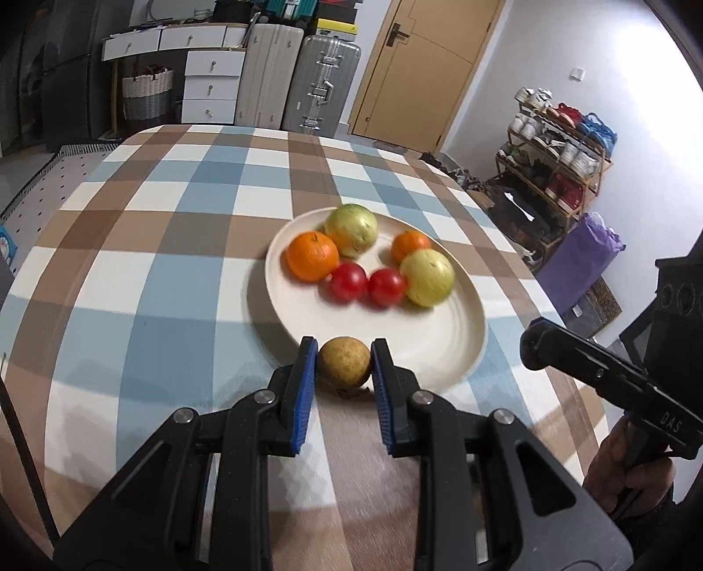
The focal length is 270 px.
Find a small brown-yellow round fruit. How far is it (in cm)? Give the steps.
Position in the image: (345, 361)
Edge pixels: (344, 336), (344, 391)
Apparent size = 391 − 336 = 55 px
True size ≈ 2.4 cm
Distance from the camera = focal length × true size ÷ apparent size = 270 × 2.4 ÷ 55 = 11.8 cm
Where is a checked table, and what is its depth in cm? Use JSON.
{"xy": [175, 247], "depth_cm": 20.9}
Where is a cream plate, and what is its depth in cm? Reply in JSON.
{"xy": [439, 341], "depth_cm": 22.0}
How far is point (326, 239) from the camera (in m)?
0.216
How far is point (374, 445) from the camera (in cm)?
14.8
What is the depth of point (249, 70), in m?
1.145
